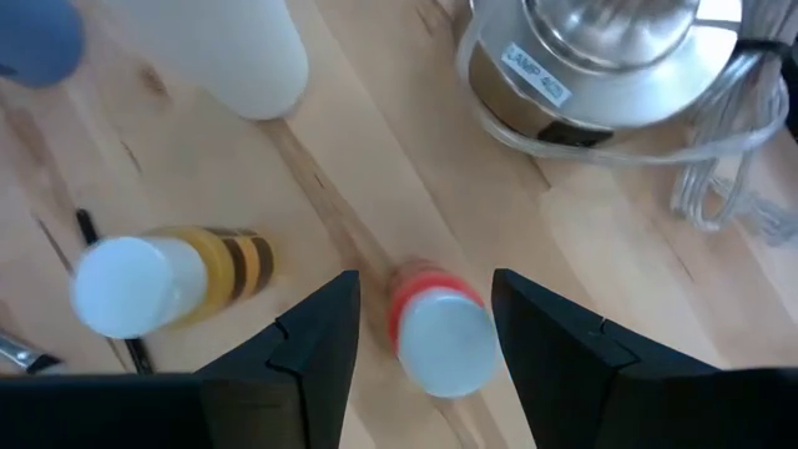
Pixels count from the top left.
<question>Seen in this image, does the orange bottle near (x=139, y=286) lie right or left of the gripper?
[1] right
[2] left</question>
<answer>2</answer>
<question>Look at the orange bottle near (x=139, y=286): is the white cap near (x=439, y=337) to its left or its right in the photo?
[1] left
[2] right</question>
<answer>2</answer>
